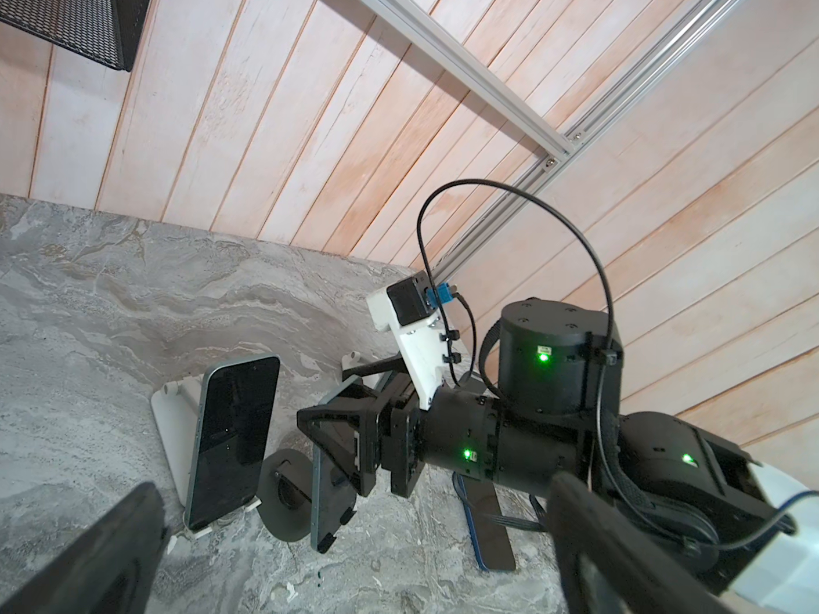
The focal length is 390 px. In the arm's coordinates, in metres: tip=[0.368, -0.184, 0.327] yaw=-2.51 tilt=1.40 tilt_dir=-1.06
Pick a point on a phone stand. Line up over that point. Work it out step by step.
Phone stand: pixel (282, 494)
Going straight down, the gripper lands: below the picture
Offset right in the picture ≈ 0.116 m
Offset up in the picture ≈ 0.147 m
Picture right, in the arm's axes = (cos(yaw), sin(yaw)) = (cos(-2.51), sin(-2.51)) = (-0.807, -0.590)
Picture up, in the arm's axes = (-sin(yaw), cos(yaw)) = (0.590, -0.807)
Move = offset right · picture right + offset up · picture up = 0.116 · (-0.807, -0.590) + 0.147 · (0.590, -0.807) = (-0.007, -0.187) m
Goal = tip + move = (0.368, -0.184) + (-0.007, -0.187) = (0.361, -0.371) m
Length of the move = √((-0.007)² + (-0.187)²) = 0.187 m
Lined up already (within 0.02 m)? 0.187 ≥ 0.02, so no
